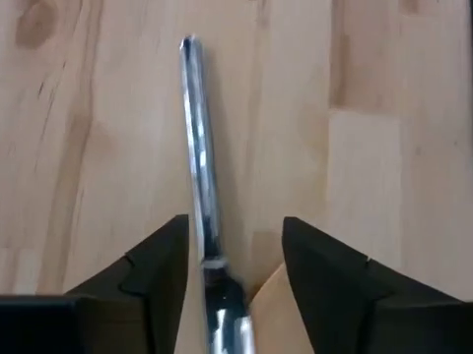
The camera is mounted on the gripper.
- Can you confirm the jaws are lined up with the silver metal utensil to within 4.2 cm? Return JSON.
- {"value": false}
